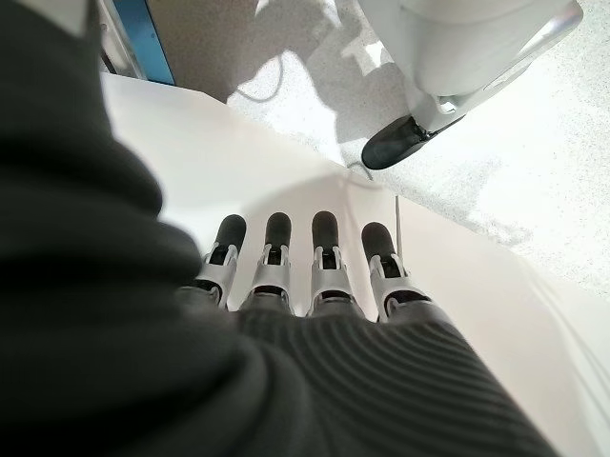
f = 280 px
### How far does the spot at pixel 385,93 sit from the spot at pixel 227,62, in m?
0.329 metres.

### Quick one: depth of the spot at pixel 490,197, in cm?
51.8 centimetres.

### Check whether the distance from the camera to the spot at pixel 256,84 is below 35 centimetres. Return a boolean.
False

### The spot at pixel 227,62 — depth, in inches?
23.6 inches.

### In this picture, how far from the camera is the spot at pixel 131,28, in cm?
36.7 centimetres.

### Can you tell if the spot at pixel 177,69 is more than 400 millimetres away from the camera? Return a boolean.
True

